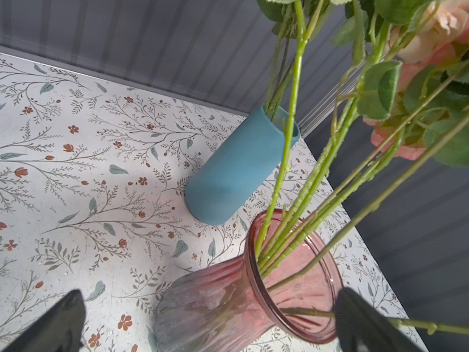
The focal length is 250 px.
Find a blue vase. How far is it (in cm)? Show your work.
Position in the image: (248, 156)
Opposite edges: (220, 145), (262, 183)
Apparent size = √((262 - 220)² + (183 - 145)²) = 57 px
Real size ≈ 8.3 cm
Distance from the camera = focal length × real size / apparent size = 250 × 8.3 / 57 = 36.4 cm
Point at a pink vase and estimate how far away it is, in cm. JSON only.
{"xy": [218, 309], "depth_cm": 24.4}
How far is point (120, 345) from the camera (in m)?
0.296
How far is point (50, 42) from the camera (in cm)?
49.9
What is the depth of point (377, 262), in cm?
70.7
